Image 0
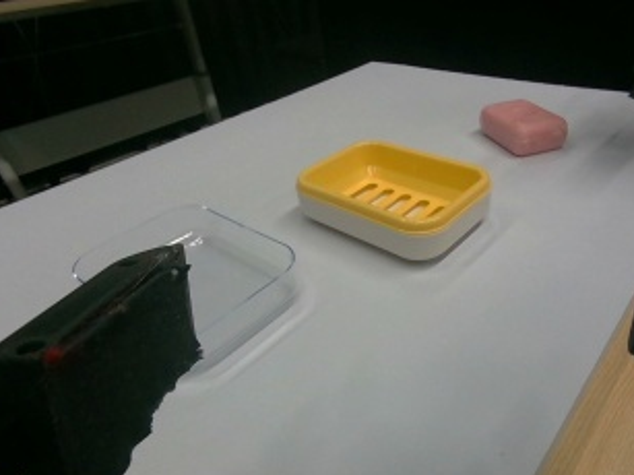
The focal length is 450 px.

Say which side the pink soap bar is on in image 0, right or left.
Right
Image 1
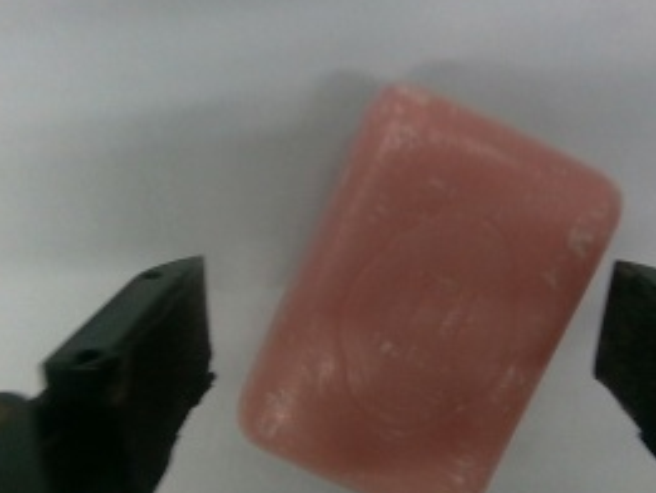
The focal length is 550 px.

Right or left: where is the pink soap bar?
Right
